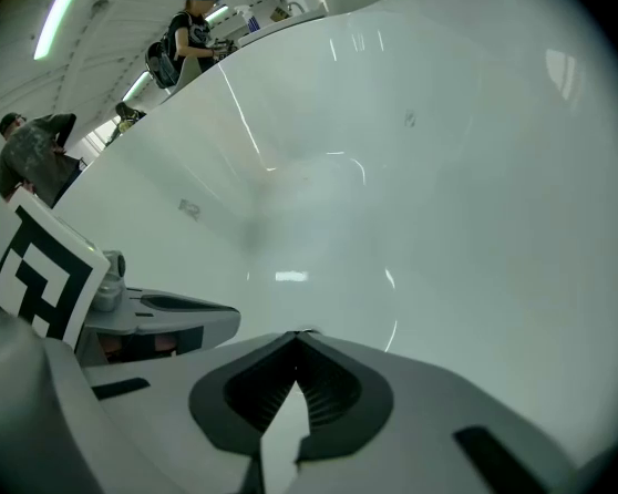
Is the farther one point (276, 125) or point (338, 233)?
point (276, 125)

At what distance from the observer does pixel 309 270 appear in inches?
14.88

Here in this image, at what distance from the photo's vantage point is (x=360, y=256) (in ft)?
1.161

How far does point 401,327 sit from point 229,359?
0.289m

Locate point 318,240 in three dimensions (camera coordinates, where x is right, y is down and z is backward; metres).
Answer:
(0.023, -0.015, -0.412)

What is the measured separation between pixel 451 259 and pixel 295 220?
0.381 m

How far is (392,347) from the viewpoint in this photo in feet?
0.810

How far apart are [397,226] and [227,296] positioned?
416 mm

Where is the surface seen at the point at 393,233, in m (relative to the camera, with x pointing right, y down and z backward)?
(0.180, -0.030, -0.339)

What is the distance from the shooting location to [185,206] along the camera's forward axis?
1.106ft

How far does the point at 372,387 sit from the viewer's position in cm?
4.9

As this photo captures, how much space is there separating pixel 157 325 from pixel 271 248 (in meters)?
0.376

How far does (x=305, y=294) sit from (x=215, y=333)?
0.248m

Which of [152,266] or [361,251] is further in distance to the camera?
[361,251]

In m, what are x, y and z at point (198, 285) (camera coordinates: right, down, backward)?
(-0.239, 0.083, -0.314)

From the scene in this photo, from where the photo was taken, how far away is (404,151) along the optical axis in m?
0.288

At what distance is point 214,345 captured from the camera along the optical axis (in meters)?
0.115

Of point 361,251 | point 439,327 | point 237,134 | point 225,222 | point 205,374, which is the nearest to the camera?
point 205,374

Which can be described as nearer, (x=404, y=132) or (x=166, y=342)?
(x=166, y=342)

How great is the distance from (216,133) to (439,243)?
2.296 ft

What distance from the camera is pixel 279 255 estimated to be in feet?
1.402

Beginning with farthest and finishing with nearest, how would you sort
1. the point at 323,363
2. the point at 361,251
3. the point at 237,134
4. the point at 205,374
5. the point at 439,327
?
1. the point at 237,134
2. the point at 361,251
3. the point at 439,327
4. the point at 323,363
5. the point at 205,374

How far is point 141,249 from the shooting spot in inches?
8.55
